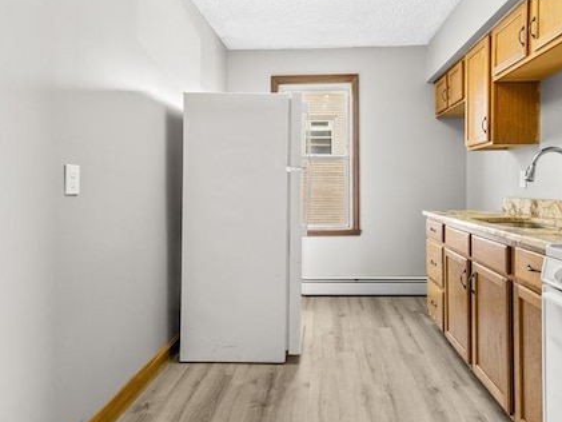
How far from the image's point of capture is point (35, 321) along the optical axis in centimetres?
174

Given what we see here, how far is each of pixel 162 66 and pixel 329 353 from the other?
2.13 metres

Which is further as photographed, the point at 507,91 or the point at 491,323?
the point at 507,91

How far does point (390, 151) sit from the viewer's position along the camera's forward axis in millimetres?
4673

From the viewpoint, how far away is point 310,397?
2557mm

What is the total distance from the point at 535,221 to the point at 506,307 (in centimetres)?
100

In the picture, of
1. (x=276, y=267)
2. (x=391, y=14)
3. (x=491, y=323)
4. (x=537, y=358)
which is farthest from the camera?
(x=391, y=14)

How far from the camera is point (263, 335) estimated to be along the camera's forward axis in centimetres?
308

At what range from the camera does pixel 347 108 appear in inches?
188

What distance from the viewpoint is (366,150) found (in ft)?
15.5

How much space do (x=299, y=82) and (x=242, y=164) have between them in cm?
204

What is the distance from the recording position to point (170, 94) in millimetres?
3187

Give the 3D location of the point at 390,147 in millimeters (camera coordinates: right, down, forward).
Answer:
(1091, -631, 4670)

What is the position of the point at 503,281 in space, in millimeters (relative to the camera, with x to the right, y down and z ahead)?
(1002, 314, 2104)

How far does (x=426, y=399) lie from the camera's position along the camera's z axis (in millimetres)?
2458

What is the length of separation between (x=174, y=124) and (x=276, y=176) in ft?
2.70

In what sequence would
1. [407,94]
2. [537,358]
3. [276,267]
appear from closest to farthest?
[537,358] → [276,267] → [407,94]

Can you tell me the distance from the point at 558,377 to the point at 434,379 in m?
1.30

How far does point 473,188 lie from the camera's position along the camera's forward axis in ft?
14.3

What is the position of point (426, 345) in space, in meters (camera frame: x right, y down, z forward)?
(1.00, 0.92, 3.28)

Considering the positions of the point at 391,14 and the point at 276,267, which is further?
the point at 391,14

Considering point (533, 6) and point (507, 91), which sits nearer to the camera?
point (533, 6)

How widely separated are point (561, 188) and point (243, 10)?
2661 mm
